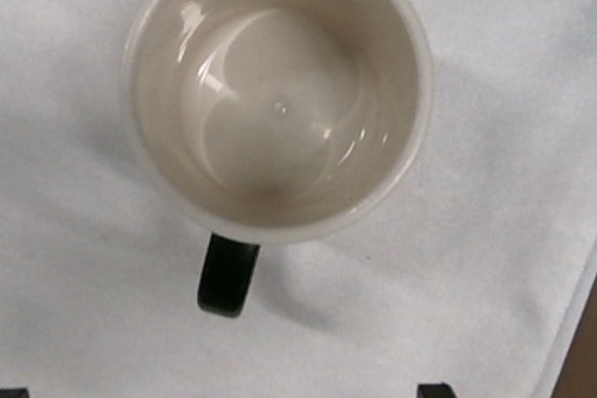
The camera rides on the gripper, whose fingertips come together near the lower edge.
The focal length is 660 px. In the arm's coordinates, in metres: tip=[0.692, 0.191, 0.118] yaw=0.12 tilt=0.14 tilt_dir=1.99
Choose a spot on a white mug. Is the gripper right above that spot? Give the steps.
White mug: pixel (280, 80)
Where the gripper would land: (252, 303)
Gap right in the picture: about 0.013 m
Gap up in the picture: about 0.095 m
Picture right, in the arm's axes = (cos(yaw), sin(yaw)) = (cos(0.12), sin(0.12)) = (0.993, 0.120)
Picture up, in the arm's axes = (-sin(yaw), cos(yaw)) = (-0.120, 0.993)
Move = gap right * picture right + gap up * picture up = 0.013 * (0.993, 0.120) + 0.095 * (-0.120, 0.993) = (0.002, 0.096) m
New position = tip + move = (0.692, 0.191) + (0.002, 0.096) = (0.694, 0.287) m
Length of the move = sqrt(0.002^2 + 0.096^2) = 0.096 m
Lined up (within 0.02 m)? 0.096 >= 0.02, so no
